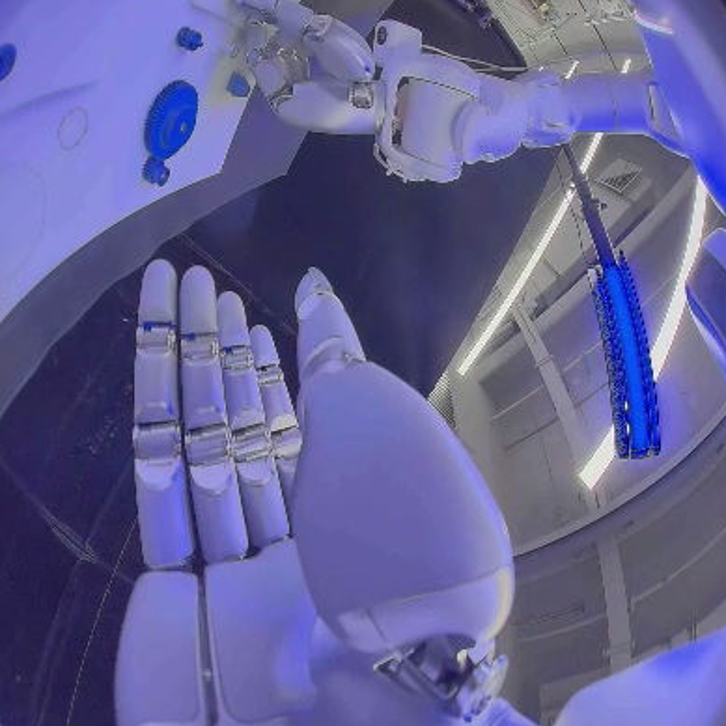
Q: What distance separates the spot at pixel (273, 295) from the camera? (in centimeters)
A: It's 103.5 cm away.
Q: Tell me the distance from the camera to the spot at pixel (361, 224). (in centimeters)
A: Around 104.0 cm.
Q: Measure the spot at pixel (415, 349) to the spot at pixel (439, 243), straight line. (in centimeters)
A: Approximately 46.2 cm.
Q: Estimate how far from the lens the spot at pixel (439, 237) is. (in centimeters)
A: That's 115.6 cm.
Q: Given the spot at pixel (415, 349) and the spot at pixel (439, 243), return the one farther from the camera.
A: It's the spot at pixel (415, 349).
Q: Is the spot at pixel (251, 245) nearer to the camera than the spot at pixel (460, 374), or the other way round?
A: The spot at pixel (251, 245) is nearer.
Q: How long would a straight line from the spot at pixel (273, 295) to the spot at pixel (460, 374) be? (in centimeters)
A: They're about 204.1 cm apart.
